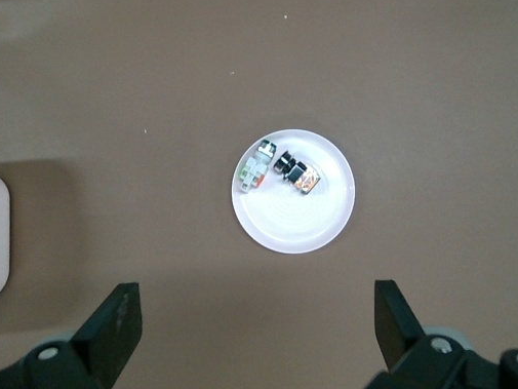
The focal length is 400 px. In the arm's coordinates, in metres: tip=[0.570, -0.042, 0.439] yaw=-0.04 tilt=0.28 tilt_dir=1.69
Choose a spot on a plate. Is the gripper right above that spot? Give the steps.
Plate: at (291, 225)
Going straight down, the gripper lands at: (288, 230)
Gap right in the image: about 0.006 m
Gap up in the image: about 0.008 m
Image right, in the arm's axes = (cos(yaw), sin(yaw)) = (cos(-0.04), sin(-0.04)) = (0.999, -0.040)
Image up, in the arm's axes = (-sin(yaw), cos(yaw)) = (0.040, 0.999)
Move = gap right * image right + gap up * image up = 0.006 * (0.999, -0.040) + 0.008 * (0.040, 0.999) = (0.006, 0.008) m
Goal = tip + move = (0.570, -0.042) + (0.006, 0.008) = (0.576, -0.034) m
Distance to move = sqrt(0.006^2 + 0.008^2) = 0.010 m
Lined up (within 0.02 m)? 0.010 < 0.02, so yes
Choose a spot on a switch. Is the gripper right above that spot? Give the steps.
Switch: at (300, 176)
Going straight down, the gripper lands at: (288, 230)
Gap right in the image: about 0.020 m
Gap up in the image: about 0.081 m
Image right, in the arm's axes = (cos(yaw), sin(yaw)) = (cos(-0.04), sin(-0.04)) = (0.999, -0.040)
Image up, in the arm's axes = (-sin(yaw), cos(yaw)) = (0.040, 0.999)
Move = gap right * image right + gap up * image up = 0.020 * (0.999, -0.040) + 0.081 * (0.040, 0.999) = (0.023, 0.080) m
Goal = tip + move = (0.570, -0.042) + (0.023, 0.080) = (0.593, 0.038) m
Distance to move = sqrt(0.023^2 + 0.080^2) = 0.083 m
Lined up (within 0.02 m)? 0.083 >= 0.02, so no
